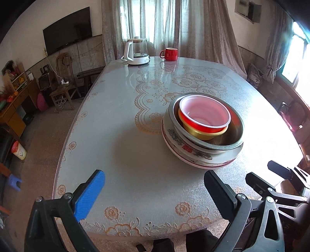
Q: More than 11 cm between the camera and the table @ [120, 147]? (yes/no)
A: Yes
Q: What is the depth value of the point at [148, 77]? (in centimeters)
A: 49.3 cm
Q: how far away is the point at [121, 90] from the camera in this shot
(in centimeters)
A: 41.6 cm
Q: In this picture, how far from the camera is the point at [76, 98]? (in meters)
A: 1.835 m
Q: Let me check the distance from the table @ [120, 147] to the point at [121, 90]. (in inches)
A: 10.0 in
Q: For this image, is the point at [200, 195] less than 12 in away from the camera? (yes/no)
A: Yes
